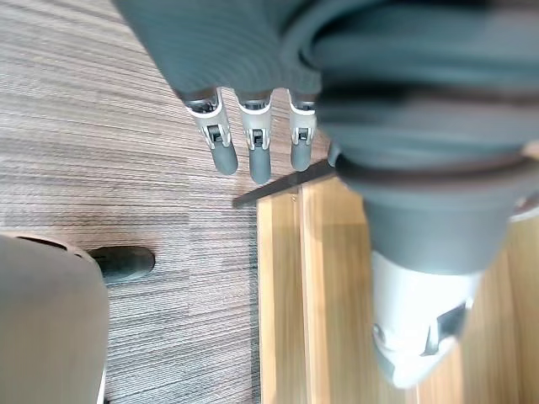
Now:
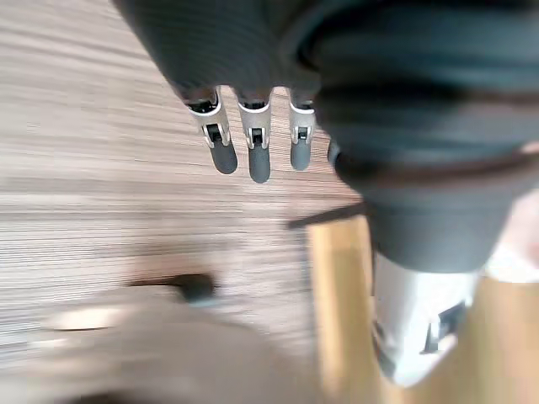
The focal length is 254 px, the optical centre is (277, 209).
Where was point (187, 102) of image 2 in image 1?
on the gripper
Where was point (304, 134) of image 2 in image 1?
on the gripper
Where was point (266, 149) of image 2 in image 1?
on the gripper
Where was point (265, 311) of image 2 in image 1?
[205, 288]
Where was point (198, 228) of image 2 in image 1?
[138, 198]
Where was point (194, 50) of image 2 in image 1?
on the gripper
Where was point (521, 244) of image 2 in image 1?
hidden
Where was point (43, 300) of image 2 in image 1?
out of view
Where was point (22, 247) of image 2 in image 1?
out of view
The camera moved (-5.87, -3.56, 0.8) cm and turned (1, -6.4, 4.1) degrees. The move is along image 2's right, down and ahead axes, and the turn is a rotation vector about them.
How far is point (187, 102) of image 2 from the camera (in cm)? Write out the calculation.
Match in image 1: it moves with the camera, so can't triangulate
Depth: about 11.2 cm
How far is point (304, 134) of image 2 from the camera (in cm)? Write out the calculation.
Match in image 1: it moves with the camera, so can't triangulate
Depth: about 15.4 cm
